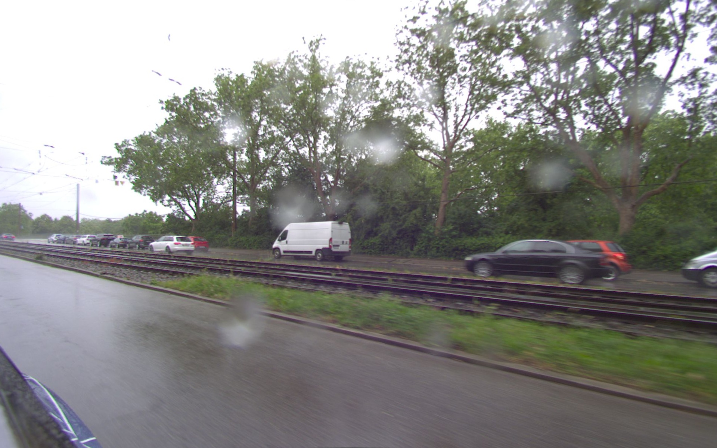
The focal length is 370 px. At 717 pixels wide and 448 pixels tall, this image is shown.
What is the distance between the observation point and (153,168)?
3932 centimetres

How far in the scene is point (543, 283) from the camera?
1031 centimetres

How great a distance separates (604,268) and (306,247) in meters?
16.5

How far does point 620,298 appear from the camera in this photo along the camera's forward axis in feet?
28.1

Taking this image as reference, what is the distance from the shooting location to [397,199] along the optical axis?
29375 mm

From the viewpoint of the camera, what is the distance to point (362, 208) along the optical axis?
30.0 m

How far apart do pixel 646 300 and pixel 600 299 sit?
5.18ft

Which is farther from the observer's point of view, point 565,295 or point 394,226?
point 394,226

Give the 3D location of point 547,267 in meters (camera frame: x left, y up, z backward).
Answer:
(-6.38, -1.43, -12.21)

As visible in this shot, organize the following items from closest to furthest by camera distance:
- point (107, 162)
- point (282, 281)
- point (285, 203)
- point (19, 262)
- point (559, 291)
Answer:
point (559, 291) → point (282, 281) → point (19, 262) → point (285, 203) → point (107, 162)

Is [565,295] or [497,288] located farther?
[497,288]

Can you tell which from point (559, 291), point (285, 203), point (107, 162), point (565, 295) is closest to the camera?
point (565, 295)

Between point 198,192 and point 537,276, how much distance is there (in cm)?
4436

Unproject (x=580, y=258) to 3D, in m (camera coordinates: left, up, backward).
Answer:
(-7.09, -1.09, -11.60)

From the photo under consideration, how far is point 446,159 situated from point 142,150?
35.2 metres

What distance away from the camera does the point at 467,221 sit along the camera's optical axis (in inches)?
948

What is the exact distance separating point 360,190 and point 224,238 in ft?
60.5

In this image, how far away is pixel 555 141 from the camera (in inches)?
849

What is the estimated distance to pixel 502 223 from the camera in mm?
24505

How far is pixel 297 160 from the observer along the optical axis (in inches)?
1344

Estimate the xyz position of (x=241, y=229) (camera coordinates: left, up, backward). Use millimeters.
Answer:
(11754, -692, -39275)

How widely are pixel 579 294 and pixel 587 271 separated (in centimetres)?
441

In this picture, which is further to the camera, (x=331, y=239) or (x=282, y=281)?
(x=331, y=239)
